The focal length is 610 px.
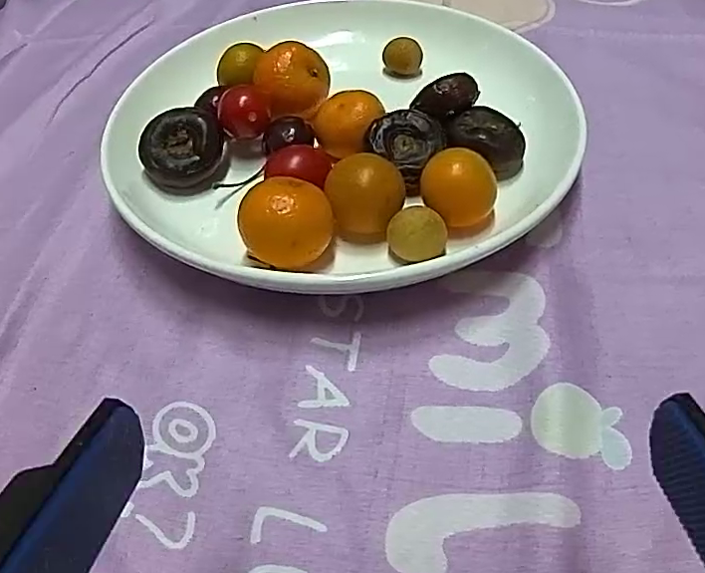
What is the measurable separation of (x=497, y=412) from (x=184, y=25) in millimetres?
400

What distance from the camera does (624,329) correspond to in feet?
0.790

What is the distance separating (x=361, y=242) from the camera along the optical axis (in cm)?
27.8

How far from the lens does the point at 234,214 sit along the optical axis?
0.974 feet

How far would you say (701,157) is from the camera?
0.305 meters

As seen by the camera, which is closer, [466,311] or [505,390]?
[505,390]

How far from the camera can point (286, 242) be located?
0.811 ft

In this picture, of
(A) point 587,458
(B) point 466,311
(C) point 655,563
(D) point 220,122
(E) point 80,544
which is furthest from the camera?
(D) point 220,122

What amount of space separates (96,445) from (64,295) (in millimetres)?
206

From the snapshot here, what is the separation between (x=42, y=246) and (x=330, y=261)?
6.22 inches

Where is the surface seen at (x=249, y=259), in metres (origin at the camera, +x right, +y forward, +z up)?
(-0.046, 0.274, 0.012)

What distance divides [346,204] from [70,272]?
0.145 m

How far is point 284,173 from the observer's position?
0.909 feet

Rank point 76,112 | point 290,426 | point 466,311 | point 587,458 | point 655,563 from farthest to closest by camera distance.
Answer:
point 76,112, point 466,311, point 290,426, point 587,458, point 655,563

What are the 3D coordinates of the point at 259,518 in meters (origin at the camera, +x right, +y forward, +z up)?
(-0.034, 0.205, -0.082)

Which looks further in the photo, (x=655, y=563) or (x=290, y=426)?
(x=290, y=426)

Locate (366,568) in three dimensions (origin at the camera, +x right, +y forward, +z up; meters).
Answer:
(0.003, 0.191, -0.095)

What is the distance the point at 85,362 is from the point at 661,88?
374 millimetres

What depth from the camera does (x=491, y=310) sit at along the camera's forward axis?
0.842ft

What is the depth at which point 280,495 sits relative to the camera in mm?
211

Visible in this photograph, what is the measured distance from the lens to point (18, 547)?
0.070 metres

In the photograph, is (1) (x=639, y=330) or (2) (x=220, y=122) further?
(2) (x=220, y=122)

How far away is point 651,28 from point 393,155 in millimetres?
281
